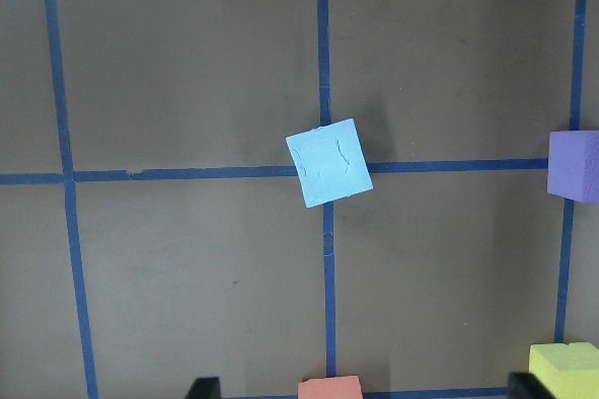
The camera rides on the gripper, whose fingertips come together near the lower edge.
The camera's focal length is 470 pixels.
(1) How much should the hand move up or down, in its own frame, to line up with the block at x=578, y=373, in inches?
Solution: Shift 4.5in down.
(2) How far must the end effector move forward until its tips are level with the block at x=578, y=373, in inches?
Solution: Estimated 10.1in.
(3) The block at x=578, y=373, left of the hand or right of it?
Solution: I'd say right.
